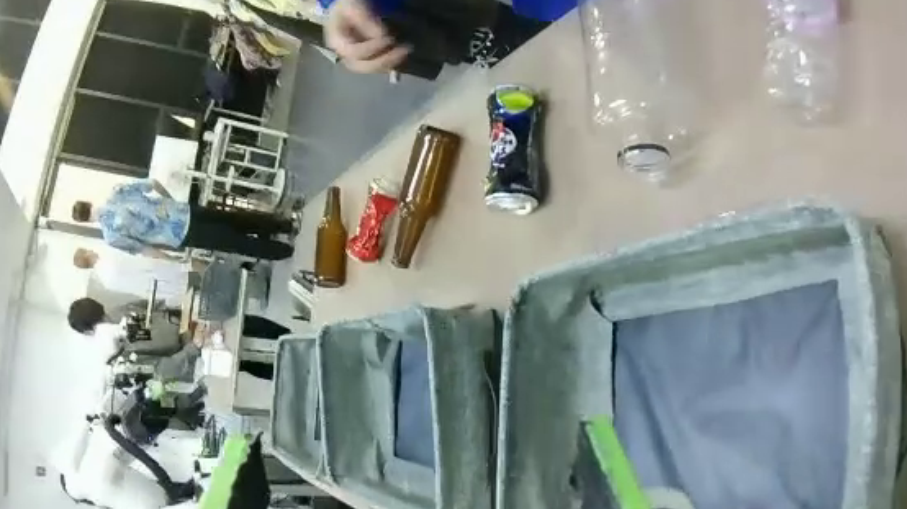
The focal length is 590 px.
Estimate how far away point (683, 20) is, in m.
0.433
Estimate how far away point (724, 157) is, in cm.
38.7
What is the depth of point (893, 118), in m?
0.265
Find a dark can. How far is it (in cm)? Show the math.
Location: (511, 153)
Edges: (515, 85), (515, 213)
Span in the image = 213 - 85 = 128 px
Real span: about 13.2 cm
Depth = focal length * real span / span in the image = 590 * 13.2 / 128 = 60.8 cm
